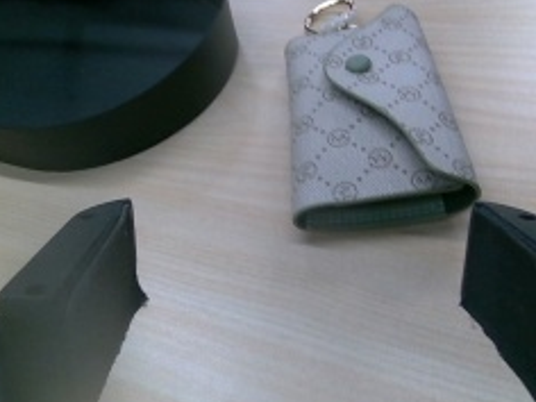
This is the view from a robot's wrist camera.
(1) How wide does the hand have to open to take the pouch @ x=378, y=151 (millimeters)? Return JSON.
Solution: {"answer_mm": 62}
(2) Compute the depth of the pouch @ x=378, y=151 in camera coordinates. [millimeters] Return JSON.
Solution: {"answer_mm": 180}
